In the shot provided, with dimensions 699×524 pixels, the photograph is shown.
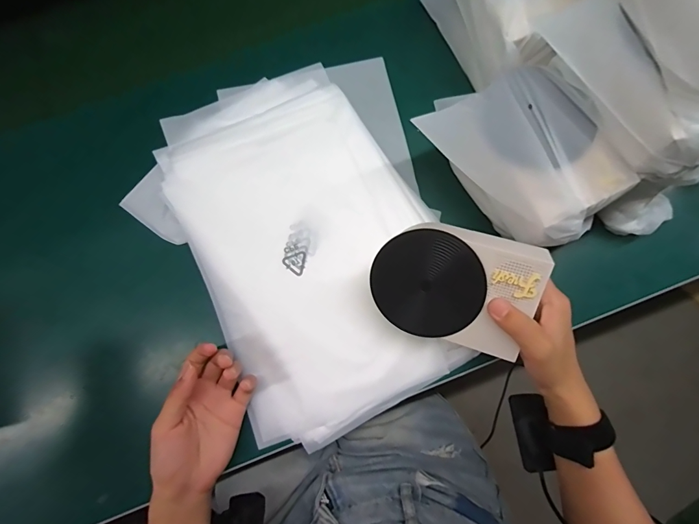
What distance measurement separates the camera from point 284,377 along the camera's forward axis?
1.201ft

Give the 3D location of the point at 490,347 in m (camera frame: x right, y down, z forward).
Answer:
(0.121, 0.073, 0.315)

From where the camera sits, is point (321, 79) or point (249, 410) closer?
point (249, 410)

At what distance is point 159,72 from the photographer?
61.2cm

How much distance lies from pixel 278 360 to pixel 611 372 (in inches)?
41.92

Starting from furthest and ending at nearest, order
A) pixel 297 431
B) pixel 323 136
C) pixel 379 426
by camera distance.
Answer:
pixel 379 426
pixel 323 136
pixel 297 431

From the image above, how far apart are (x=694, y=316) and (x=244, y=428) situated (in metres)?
1.236

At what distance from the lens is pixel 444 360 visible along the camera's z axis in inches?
14.26

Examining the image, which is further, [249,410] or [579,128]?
[249,410]

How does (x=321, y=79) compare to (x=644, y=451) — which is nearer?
(x=321, y=79)

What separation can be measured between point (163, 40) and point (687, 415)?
58.00 inches

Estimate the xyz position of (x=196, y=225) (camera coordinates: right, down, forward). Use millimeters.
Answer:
(-164, -39, 392)

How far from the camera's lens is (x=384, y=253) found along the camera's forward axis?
32.1cm

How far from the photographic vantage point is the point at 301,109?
0.417 metres

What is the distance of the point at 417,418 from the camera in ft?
1.555

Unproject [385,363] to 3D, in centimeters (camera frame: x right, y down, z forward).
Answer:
(3.6, 10.1, 36.6)

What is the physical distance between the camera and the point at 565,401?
0.311m

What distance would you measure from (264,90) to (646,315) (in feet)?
3.767

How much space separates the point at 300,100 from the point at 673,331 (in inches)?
46.40

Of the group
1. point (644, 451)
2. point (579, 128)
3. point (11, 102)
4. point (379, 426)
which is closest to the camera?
point (579, 128)

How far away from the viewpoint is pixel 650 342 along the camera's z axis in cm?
101.7

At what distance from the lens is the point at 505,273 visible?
296 mm

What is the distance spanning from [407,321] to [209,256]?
8.55 inches
